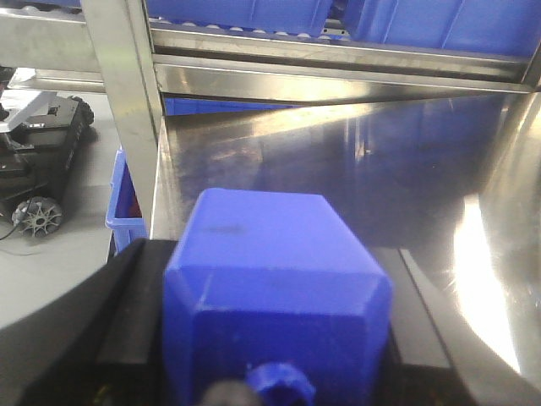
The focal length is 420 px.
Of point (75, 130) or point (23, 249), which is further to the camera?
point (75, 130)

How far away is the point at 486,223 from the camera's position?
0.428 m

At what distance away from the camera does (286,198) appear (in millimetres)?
132

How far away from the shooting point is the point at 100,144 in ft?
5.736

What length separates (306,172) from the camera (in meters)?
0.482

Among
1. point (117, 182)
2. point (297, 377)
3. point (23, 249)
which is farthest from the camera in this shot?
point (23, 249)

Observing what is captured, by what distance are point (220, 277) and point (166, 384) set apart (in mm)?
22

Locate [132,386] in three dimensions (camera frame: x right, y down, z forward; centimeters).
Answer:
(-2.1, 3.3, 6.9)

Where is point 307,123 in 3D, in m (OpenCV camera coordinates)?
(0.062, -0.080, 0.554)

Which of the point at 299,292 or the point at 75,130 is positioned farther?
the point at 75,130

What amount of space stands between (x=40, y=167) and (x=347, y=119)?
1.211 metres

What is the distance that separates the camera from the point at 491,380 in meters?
0.064

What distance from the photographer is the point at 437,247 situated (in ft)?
1.321

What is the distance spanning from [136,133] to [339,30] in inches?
13.79

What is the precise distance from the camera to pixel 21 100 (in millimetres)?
1245

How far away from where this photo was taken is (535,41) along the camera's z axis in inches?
24.99

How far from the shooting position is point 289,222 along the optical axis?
109 mm

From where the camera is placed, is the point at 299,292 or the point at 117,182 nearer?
the point at 299,292

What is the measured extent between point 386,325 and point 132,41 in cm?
47.6

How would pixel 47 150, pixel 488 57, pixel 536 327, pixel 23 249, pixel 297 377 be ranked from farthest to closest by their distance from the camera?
pixel 47 150
pixel 23 249
pixel 488 57
pixel 536 327
pixel 297 377

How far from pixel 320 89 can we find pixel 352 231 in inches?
9.66

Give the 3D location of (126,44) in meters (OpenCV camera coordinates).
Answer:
(-0.153, -0.160, 0.481)

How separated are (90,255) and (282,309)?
1.423 meters
